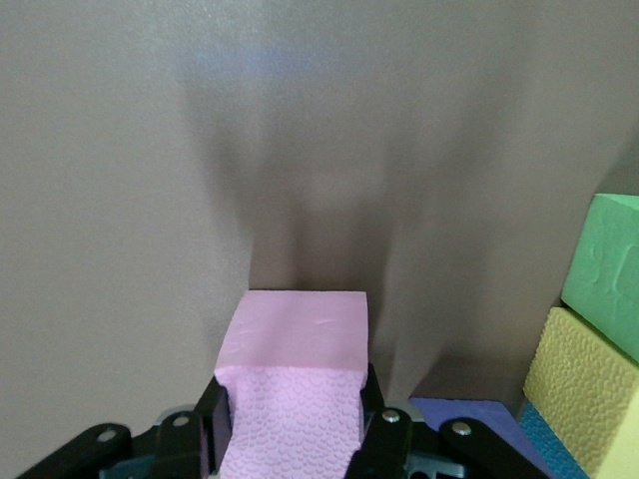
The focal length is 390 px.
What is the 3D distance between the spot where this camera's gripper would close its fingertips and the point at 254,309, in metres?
0.037

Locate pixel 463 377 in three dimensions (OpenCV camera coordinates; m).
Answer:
(0.084, 0.081, 0.226)

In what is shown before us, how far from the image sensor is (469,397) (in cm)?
23.2

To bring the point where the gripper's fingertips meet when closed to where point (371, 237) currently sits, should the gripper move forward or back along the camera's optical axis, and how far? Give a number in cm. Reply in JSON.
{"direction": "forward", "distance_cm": 2.7}

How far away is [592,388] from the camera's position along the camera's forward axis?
180 mm

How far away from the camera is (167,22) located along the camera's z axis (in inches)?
6.03

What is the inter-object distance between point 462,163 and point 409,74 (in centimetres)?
4.8

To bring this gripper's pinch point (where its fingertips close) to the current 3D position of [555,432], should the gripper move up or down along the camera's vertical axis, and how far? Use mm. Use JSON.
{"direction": "down", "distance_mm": 41}

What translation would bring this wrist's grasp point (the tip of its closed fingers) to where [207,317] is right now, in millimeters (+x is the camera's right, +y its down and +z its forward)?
(-49, -20, 38)

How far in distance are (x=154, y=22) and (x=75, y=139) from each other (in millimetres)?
61

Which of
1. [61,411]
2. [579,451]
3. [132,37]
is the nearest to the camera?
[132,37]

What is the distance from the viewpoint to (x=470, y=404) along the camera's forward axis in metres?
0.228

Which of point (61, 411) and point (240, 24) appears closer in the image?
point (240, 24)

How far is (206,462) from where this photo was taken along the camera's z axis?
0.103 metres

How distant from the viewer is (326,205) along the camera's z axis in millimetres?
184

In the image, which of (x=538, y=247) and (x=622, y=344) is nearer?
(x=622, y=344)

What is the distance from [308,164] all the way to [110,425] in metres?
0.123

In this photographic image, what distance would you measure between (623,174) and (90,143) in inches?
9.83

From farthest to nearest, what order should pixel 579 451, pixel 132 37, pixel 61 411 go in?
pixel 61 411
pixel 579 451
pixel 132 37

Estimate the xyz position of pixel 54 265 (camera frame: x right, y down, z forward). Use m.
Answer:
(-0.130, 0.012, 0.187)

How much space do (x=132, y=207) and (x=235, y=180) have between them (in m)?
0.050

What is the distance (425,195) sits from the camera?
0.185 metres

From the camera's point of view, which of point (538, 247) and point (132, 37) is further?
point (538, 247)

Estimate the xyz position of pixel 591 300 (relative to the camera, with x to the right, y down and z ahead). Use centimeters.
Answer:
(13.2, 2.9, 18.6)

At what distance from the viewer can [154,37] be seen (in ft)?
0.508

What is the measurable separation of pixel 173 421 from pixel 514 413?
213 mm

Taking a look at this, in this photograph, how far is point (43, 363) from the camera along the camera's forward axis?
206 mm
